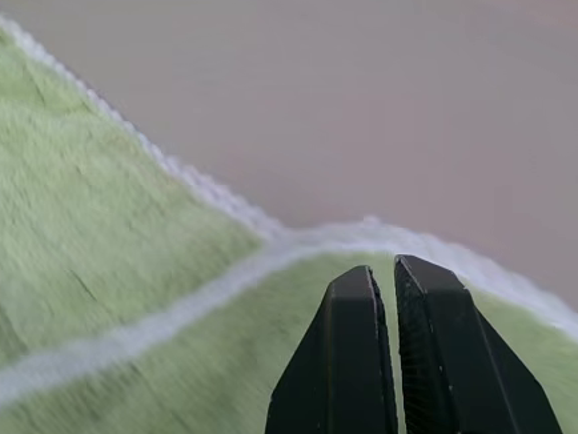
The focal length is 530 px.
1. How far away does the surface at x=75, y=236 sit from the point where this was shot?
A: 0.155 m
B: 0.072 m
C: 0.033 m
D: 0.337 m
A
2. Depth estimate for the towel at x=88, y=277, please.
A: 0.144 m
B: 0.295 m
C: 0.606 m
A
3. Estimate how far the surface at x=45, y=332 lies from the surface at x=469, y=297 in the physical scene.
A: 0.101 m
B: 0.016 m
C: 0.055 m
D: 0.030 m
A
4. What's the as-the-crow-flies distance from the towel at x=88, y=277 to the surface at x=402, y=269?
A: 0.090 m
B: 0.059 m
A
